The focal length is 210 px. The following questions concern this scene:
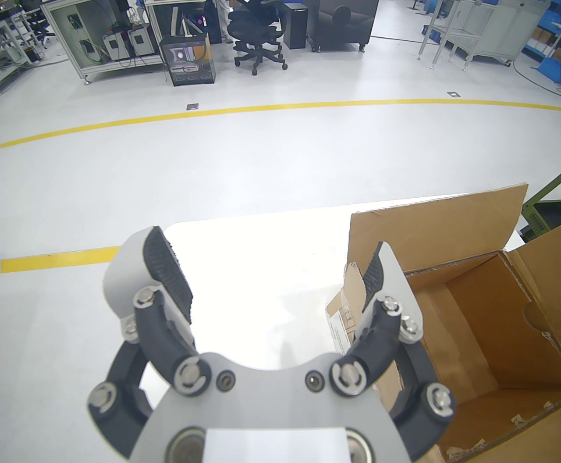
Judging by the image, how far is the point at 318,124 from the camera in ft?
6.183

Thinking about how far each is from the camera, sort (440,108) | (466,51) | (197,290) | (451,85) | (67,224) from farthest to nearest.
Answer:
(466,51)
(451,85)
(440,108)
(67,224)
(197,290)

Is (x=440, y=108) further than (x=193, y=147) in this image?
Yes

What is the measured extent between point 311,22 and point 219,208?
3.153m

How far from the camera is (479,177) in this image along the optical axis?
1.542m

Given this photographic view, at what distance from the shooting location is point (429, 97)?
217.9 cm

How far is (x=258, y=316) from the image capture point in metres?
0.446

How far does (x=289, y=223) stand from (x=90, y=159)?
78.35 inches

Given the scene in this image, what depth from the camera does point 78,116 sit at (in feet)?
6.586

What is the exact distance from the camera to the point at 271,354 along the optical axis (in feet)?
1.345

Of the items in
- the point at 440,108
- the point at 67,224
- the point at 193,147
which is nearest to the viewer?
the point at 67,224

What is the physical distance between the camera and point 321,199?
1.415 m

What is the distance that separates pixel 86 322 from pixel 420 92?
3.547 meters

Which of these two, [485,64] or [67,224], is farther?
[485,64]

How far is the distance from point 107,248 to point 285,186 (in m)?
1.191

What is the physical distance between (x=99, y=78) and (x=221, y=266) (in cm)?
355.6

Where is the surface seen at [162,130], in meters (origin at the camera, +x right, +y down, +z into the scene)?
(-0.996, -0.937, 1.840)

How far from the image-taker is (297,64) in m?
2.598

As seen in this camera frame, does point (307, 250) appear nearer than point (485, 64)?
Yes

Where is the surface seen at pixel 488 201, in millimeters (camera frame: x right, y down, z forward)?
(313, -47, 283)

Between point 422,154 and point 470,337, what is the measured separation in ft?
5.720

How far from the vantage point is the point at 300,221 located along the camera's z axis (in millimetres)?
573

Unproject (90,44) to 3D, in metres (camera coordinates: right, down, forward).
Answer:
(-2.150, -2.227, 2.176)
